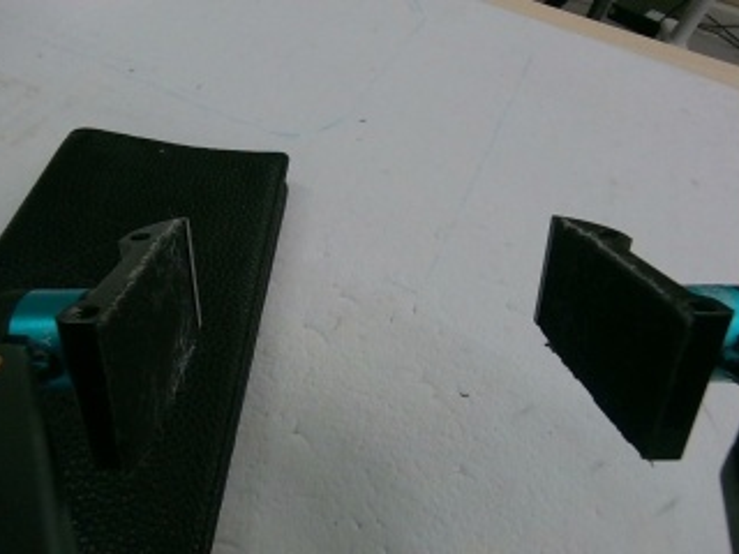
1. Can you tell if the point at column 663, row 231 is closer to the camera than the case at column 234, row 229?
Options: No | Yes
No
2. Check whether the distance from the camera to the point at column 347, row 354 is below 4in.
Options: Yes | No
No
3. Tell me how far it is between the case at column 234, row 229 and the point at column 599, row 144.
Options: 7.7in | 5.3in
7.7in
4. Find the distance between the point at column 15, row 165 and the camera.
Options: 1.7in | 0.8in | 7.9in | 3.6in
7.9in
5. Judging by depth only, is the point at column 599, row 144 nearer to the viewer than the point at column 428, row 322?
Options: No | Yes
No
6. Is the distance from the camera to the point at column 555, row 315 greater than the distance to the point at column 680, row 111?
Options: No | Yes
No
